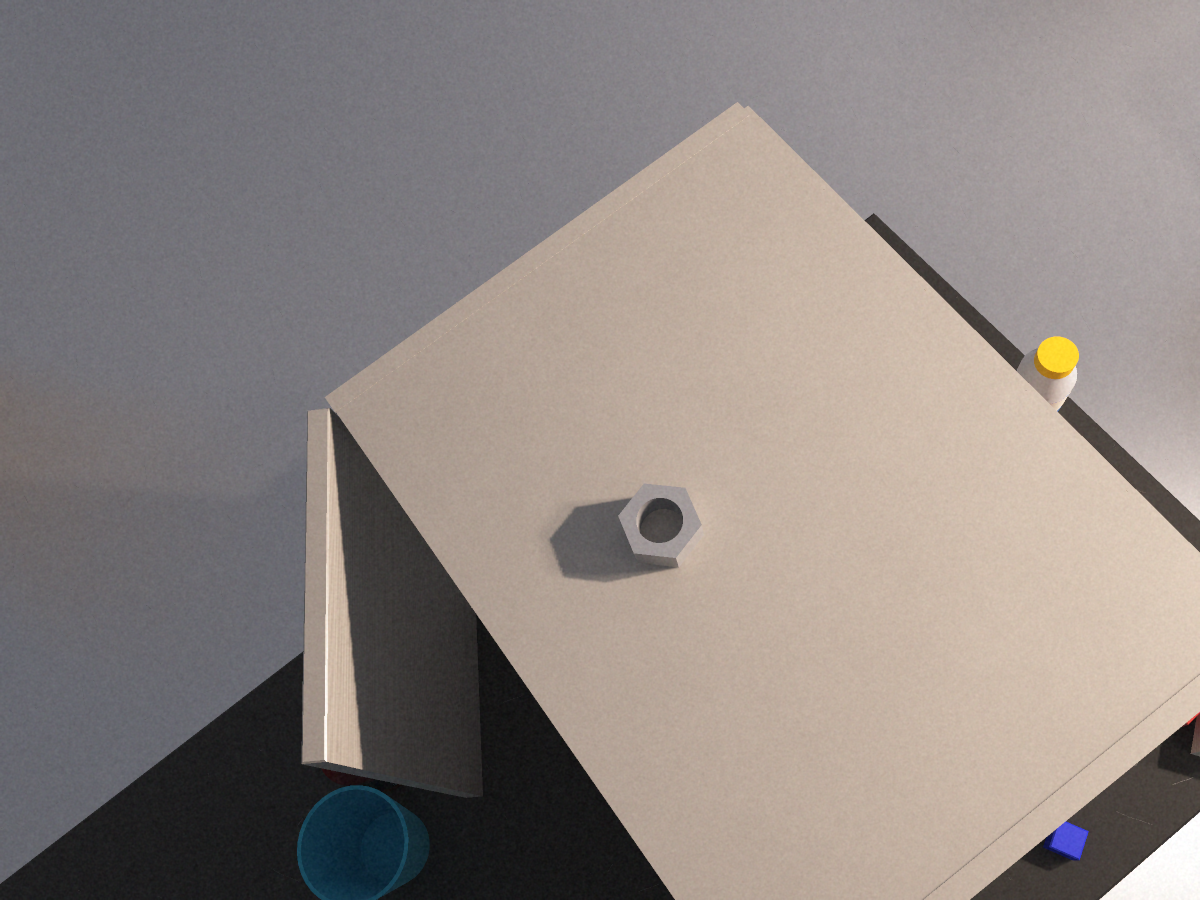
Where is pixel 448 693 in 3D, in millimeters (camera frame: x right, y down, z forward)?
(-114, 183, 852)

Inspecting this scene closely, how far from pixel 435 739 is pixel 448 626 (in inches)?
3.94

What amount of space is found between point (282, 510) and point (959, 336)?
1364mm

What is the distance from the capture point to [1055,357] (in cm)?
86.0

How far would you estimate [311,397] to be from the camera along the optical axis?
6.059 feet

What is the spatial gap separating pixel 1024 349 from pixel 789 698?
4.205 ft

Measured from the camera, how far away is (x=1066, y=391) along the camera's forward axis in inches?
34.77

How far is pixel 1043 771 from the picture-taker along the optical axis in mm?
545

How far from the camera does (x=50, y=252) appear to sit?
2022mm

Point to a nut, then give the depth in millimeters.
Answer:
(654, 502), 604 millimeters

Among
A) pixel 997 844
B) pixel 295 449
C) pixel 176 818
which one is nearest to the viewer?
pixel 997 844

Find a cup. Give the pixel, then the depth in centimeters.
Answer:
[360,845], 91.7 centimeters

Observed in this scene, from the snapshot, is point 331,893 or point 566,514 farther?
point 331,893

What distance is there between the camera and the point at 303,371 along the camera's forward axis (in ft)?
6.120

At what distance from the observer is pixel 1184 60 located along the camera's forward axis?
1.828 m

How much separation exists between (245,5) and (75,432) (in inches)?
34.72

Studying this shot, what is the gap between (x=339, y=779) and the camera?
2.806 feet

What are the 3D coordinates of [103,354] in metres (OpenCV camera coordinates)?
(-0.848, -0.163, 1.932)

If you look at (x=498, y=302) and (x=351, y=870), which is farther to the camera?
(x=351, y=870)
